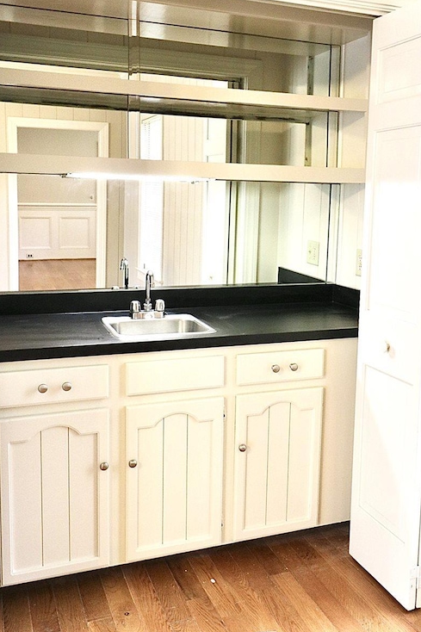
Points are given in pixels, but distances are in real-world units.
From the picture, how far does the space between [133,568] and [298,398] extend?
0.89m

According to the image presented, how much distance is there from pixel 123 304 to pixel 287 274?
0.81m

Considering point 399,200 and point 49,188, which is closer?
point 399,200

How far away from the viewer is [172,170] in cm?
251

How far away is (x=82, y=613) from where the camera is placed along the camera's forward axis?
2.31 meters

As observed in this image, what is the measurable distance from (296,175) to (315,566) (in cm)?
153

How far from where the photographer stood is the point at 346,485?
2.74m

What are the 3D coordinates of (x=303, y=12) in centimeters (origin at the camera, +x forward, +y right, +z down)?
(238, 34, -111)

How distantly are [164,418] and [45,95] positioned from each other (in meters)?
1.30

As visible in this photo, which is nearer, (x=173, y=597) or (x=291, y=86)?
(x=173, y=597)

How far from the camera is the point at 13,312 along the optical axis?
271 centimetres

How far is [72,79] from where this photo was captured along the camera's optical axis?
228cm

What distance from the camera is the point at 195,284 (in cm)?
300

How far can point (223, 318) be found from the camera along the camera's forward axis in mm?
2779

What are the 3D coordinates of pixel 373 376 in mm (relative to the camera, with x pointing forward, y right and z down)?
(2436, 597, 222)

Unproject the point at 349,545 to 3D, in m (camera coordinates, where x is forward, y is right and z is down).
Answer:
(2.68, 0.55, 0.91)

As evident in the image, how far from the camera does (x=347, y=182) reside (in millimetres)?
2703

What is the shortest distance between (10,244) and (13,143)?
0.40m

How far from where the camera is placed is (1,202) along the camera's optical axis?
8.65ft

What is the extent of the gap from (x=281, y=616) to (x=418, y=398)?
0.88 m

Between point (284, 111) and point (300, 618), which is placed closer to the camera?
point (300, 618)
